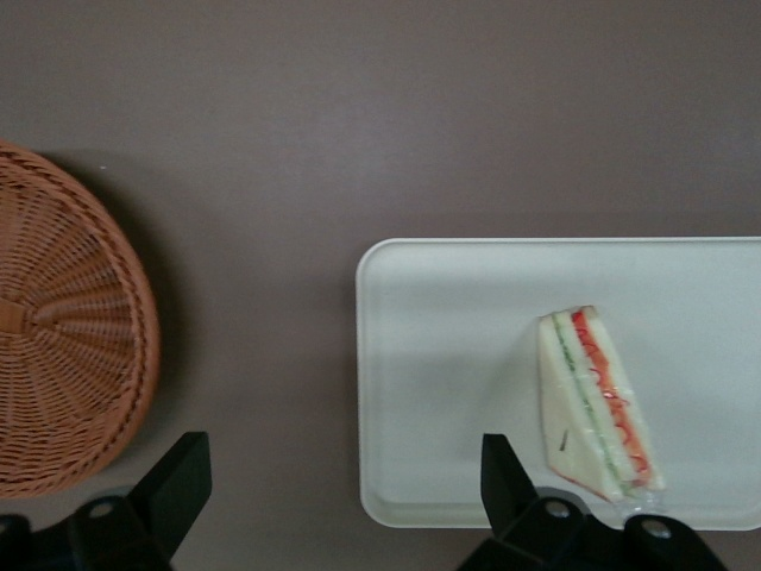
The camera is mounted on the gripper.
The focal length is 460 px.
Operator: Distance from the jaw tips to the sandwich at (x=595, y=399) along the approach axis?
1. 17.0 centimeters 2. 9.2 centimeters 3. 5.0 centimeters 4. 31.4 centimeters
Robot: 1. 17.0 centimeters
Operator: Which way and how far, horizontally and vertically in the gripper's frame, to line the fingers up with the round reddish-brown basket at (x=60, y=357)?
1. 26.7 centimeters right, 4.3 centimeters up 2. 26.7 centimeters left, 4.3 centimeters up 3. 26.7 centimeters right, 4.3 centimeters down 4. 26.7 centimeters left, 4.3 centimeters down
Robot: 4. 26.7 centimeters left, 4.3 centimeters down
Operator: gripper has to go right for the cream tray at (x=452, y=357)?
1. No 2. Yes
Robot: 2. Yes
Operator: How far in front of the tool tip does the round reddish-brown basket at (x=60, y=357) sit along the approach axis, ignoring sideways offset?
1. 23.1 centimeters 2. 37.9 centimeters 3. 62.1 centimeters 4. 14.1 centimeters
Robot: 1. 23.1 centimeters
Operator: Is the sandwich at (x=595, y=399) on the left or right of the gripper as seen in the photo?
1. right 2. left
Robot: 1. right
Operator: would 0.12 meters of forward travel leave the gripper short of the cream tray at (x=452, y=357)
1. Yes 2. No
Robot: 1. Yes
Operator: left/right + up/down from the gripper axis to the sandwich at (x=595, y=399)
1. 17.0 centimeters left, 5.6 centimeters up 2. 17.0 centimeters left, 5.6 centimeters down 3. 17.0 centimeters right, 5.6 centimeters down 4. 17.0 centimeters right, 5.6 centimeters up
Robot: 3. 17.0 centimeters right, 5.6 centimeters down
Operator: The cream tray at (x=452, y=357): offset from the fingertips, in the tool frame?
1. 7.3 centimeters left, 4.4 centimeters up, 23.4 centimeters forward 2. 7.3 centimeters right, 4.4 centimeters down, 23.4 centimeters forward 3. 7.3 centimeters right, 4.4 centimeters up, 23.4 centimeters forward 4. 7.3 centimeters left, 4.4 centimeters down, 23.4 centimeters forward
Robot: 2. 7.3 centimeters right, 4.4 centimeters down, 23.4 centimeters forward
